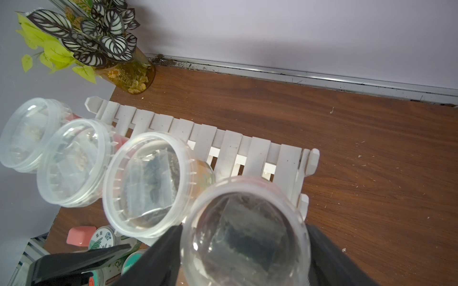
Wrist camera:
Query: Would you say the lid seen at <78, 151> is left or right of the gripper? Reply in plain English.
Result: Left for the lid seen at <78, 151>.
Query: How far is the lid seen at <78, 151> beyond where the jaws currently end, along the gripper axis? Round it. Reply in plain English.
Result: 2 in.
